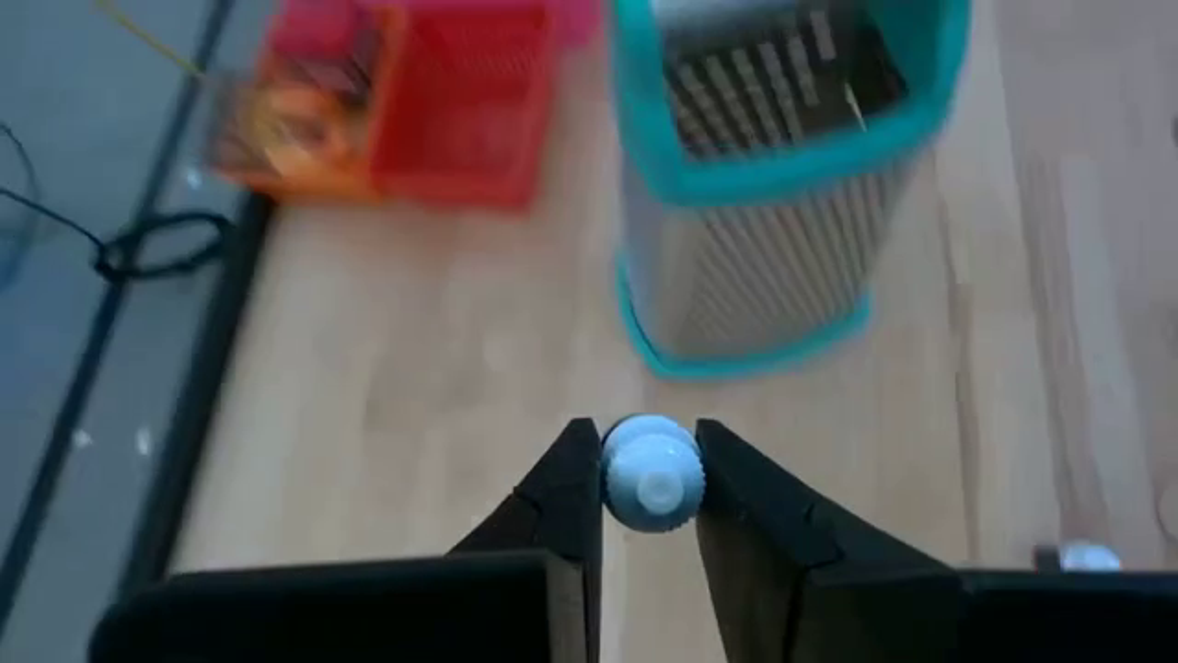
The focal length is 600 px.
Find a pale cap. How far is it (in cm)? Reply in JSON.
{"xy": [650, 474], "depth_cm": 8.5}
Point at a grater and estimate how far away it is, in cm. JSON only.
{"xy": [783, 166], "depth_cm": 20.4}
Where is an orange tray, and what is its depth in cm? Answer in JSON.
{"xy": [339, 181], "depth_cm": 39.9}
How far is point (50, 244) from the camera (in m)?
1.60
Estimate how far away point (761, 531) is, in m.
0.07
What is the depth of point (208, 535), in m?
0.39
